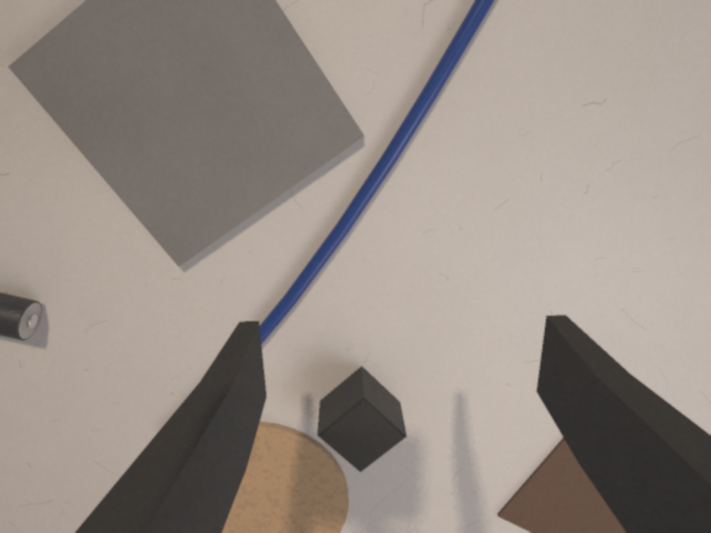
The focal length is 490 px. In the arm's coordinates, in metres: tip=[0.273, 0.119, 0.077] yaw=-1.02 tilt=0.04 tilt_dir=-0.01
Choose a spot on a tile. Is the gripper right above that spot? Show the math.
Tile: pixel (189, 109)
Spot straight below the gripper: (374, 240)
Offset right in the image: about -0.074 m
Offset up in the image: about 0.057 m
Image right, in the arm's axes = (cos(yaw), sin(yaw)) = (cos(-1.02), sin(-1.02)) = (0.523, -0.852)
Image up, in the arm's axes = (-sin(yaw), cos(yaw)) = (0.852, 0.523)
Move = offset right * image right + offset up * image up = -0.074 * (0.523, -0.852) + 0.057 * (0.852, 0.523) = (0.010, 0.093) m
Goal = tip + move = (0.273, 0.119) + (0.010, 0.093) = (0.283, 0.212) m
Distance to move = sqrt(0.010^2 + 0.093^2) = 0.094 m
Lined up (within 0.02 m)? 0.094 >= 0.02, so no
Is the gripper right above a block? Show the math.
Block: pixel (361, 420)
Spot straight below the gripper: (374, 240)
Offset right in the image: about -0.008 m
Offset up in the image: about -0.075 m
Image right, in the arm's axes = (cos(yaw), sin(yaw)) = (cos(-1.02), sin(-1.02)) = (0.523, -0.852)
Image up, in the arm's axes = (-sin(yaw), cos(yaw)) = (0.852, 0.523)
Move = offset right * image right + offset up * image up = -0.008 * (0.523, -0.852) + (-0.075) * (0.852, 0.523) = (-0.068, -0.032) m
Goal = tip + move = (0.273, 0.119) + (-0.068, -0.032) = (0.205, 0.087) m
Distance to move = sqrt((-0.068)^2 + (-0.032)^2) = 0.075 m
Lined up (within 0.02 m)? 0.075 >= 0.02, so no
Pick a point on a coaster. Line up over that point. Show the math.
Coaster: pixel (289, 486)
Spot straight below the gripper: (374, 240)
Offset right in the image: about -0.047 m
Offset up in the image: about -0.133 m
Image right, in the arm's axes = (cos(yaw), sin(yaw)) = (cos(-1.02), sin(-1.02)) = (0.523, -0.852)
Image up, in the arm's axes = (-sin(yaw), cos(yaw)) = (0.852, 0.523)
Move = offset right * image right + offset up * image up = -0.047 * (0.523, -0.852) + (-0.133) * (0.852, 0.523) = (-0.138, -0.030) m
Goal = tip + move = (0.273, 0.119) + (-0.138, -0.030) = (0.135, 0.089) m
Distance to move = sqrt((-0.138)^2 + (-0.030)^2) = 0.141 m
Lined up already (within 0.02 m)? 0.141 >= 0.02, so no
